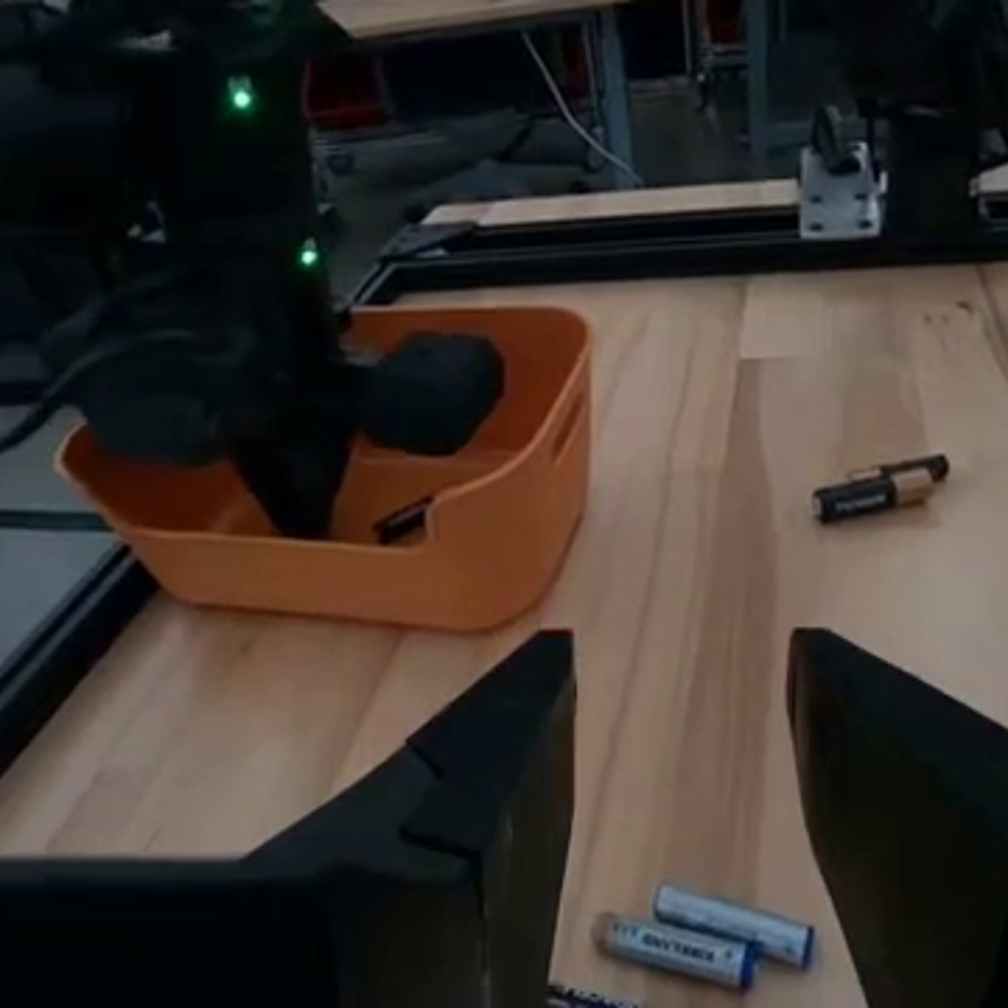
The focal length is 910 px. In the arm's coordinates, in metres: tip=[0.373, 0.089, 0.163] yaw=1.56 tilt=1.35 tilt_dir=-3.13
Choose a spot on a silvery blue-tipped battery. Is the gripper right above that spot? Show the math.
Silvery blue-tipped battery: pixel (782, 936)
Going straight down, the gripper lands: below the picture
Gap right in the picture ≈ 0.021 m
Gap up in the picture ≈ 0.057 m
Picture right, in the arm's axes = (cos(yaw), sin(yaw)) = (cos(1.56), sin(1.56)) = (0.011, 1.000)
Picture up, in the arm's axes = (-sin(yaw), cos(yaw)) = (-1.000, 0.011)
Move = gap right × picture right + gap up × picture up = 0.021 × (0.011, 1.000) + 0.057 × (-1.000, 0.011) = (-0.057, 0.022) m
Target = tip + move = (0.373, 0.089) + (-0.057, 0.022) = (0.316, 0.111) m
Distance to move = √((-0.057)² + 0.022²) = 0.061 m
Lined up (within 0.02 m)? 0.061 ≥ 0.02, so no
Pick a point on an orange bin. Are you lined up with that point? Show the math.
Orange bin: pixel (469, 572)
Going straight down, the gripper lands: below the picture
Gap right in the picture ≈ -0.068 m
Gap up in the picture ≈ 0.179 m
Picture right, in the arm's axes = (cos(yaw), sin(yaw)) = (cos(1.56), sin(1.56)) = (0.011, 1.000)
Picture up, in the arm's axes = (-sin(yaw), cos(yaw)) = (-1.000, 0.011)
Move = gap right × picture right + gap up × picture up = -0.068 × (0.011, 1.000) + 0.179 × (-1.000, 0.011) = (-0.180, -0.066) m
Target = tip + move = (0.373, 0.089) + (-0.180, -0.066) = (0.193, 0.023) m
Distance to move = √((-0.180)² + (-0.066)²) = 0.192 m
Lined up (within 0.02 m)? 0.192 ≥ 0.02, so no
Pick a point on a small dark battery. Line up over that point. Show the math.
Small dark battery: pixel (855, 499)
Going straight down, the gripper lands: below the picture
Gap right in the picture ≈ 0.083 m
Gap up in the picture ≈ 0.237 m
Picture right, in the arm's axes = (cos(yaw), sin(yaw)) = (cos(1.56), sin(1.56)) = (0.011, 1.000)
Picture up, in the arm's axes = (-sin(yaw), cos(yaw)) = (-1.000, 0.011)
Move = gap right × picture right + gap up × picture up = 0.083 × (0.011, 1.000) + 0.237 × (-1.000, 0.011) = (-0.236, 0.086) m
Target = tip + move = (0.373, 0.089) + (-0.236, 0.086) = (0.137, 0.175) m
Distance to move = √((-0.236)² + 0.086²) = 0.251 m
Lined up to begin with (within 0.02 m)? 0.251 ≥ 0.02, so no
